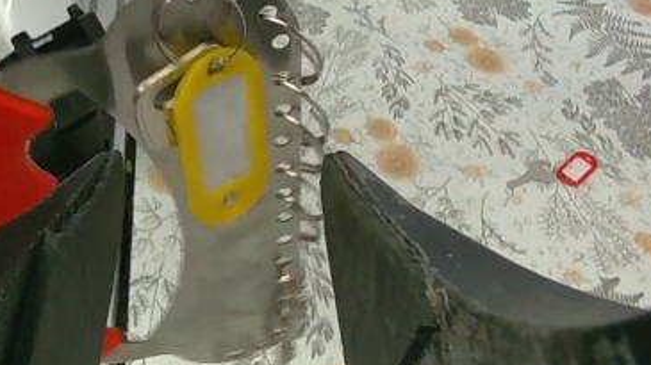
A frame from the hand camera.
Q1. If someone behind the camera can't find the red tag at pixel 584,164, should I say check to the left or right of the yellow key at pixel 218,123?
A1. right

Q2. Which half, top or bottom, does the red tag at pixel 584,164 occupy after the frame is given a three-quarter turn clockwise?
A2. top

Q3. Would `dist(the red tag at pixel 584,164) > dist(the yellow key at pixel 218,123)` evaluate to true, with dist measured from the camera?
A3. yes

